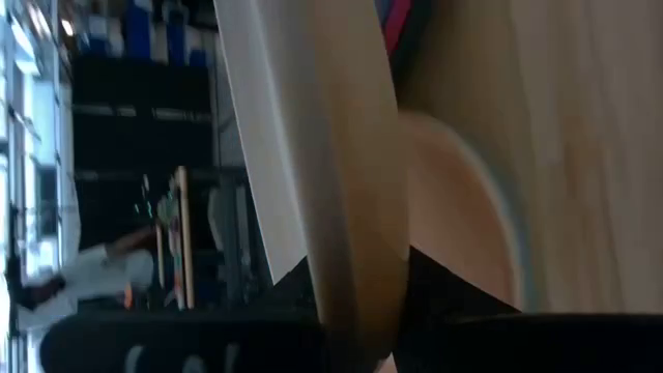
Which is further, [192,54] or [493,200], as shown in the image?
[192,54]

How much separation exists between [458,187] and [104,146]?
9.779ft

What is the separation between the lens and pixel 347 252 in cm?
6.3

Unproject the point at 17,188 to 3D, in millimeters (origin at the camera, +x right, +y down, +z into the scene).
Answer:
(-2192, -15, 2297)

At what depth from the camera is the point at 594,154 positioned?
141 millimetres

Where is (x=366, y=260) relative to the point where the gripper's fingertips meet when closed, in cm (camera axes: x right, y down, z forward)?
(-0.4, -0.5, -4.4)

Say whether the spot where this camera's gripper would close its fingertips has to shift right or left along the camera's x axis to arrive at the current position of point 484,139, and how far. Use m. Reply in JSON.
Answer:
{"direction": "right", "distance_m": 0.068}

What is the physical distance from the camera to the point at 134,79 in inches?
106.02

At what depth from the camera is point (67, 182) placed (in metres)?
2.400

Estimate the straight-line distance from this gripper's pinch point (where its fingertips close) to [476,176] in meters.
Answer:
0.101

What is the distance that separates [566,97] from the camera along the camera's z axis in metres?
0.148

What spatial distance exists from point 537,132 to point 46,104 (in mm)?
3229

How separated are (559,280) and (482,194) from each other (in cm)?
5.4

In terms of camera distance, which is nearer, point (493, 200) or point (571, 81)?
point (571, 81)

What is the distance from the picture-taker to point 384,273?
6.7 cm

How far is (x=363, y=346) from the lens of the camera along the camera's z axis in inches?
2.74

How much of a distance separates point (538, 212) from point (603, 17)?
0.284ft

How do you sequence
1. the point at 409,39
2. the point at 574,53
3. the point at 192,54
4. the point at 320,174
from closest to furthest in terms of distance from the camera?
the point at 320,174
the point at 574,53
the point at 409,39
the point at 192,54

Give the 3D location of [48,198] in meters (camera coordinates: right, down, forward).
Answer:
(-2.027, 0.058, 2.353)

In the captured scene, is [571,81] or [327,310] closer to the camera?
[327,310]

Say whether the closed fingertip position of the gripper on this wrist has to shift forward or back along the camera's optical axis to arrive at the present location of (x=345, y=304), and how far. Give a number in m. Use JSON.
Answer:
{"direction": "back", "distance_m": 0.044}

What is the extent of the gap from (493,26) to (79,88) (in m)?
3.206

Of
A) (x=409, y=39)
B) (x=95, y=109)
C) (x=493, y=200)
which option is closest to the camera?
(x=493, y=200)

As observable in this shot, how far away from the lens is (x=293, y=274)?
7.4 cm

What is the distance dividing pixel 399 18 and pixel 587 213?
132 mm

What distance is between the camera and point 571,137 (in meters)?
0.147

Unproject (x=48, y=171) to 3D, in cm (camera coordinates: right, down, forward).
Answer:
(-204.2, -13.4, 237.1)
